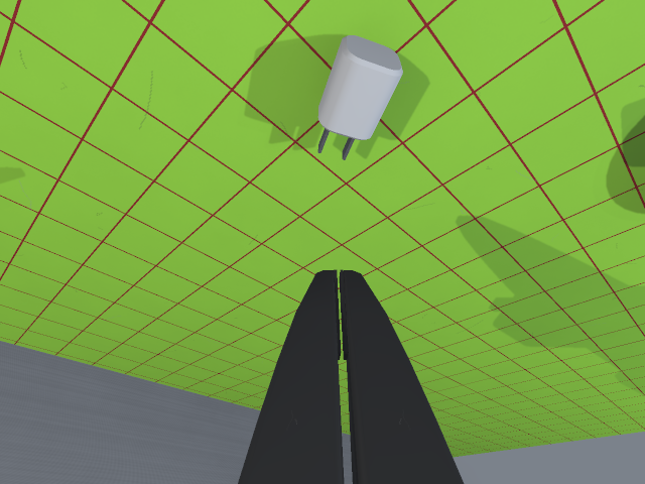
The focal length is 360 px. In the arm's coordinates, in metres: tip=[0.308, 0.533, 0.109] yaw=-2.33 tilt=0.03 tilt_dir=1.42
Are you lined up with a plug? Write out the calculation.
Plug: pixel (358, 90)
Going straight down, the gripper lands at: (335, 117)
Offset right in the picture ≈ 0.006 m
Offset up in the picture ≈ 0.027 m
Picture right, in the arm's axes = (cos(yaw), sin(yaw)) = (cos(-2.33), sin(-2.33)) = (-0.688, -0.725)
Picture up, in the arm's axes = (-sin(yaw), cos(yaw)) = (0.725, -0.688)
Move = offset right × picture right + offset up × picture up = 0.006 × (-0.688, -0.725) + 0.027 × (0.725, -0.688) = (0.015, -0.023) m
Target = tip + move = (0.308, 0.533) + (0.015, -0.023) = (0.323, 0.510) m
Length of the move = √(0.015² + (-0.023)²) = 0.027 m
Lined up (within 0.02 m)? 0.027 ≥ 0.02, so no
